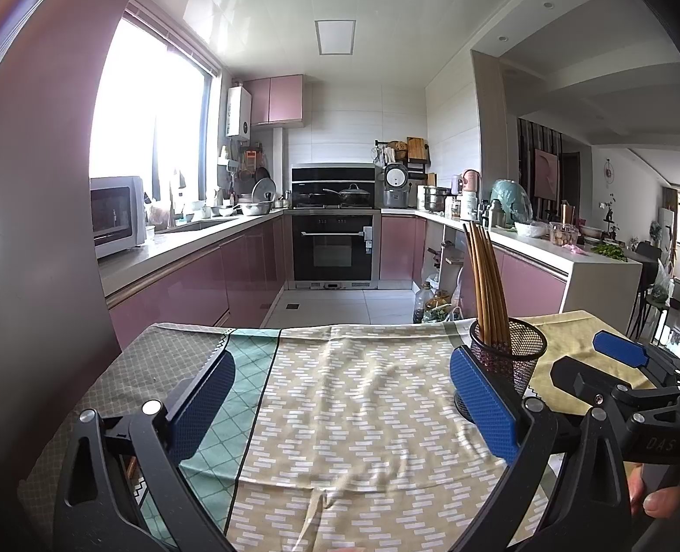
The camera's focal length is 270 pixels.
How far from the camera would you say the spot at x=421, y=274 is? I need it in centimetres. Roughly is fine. 234
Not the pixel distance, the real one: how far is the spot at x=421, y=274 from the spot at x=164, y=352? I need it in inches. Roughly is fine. 88
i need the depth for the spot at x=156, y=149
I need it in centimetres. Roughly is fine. 134
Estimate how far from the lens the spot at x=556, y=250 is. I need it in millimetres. 749
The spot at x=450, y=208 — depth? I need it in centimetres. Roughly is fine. 197
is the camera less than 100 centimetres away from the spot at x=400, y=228 No.
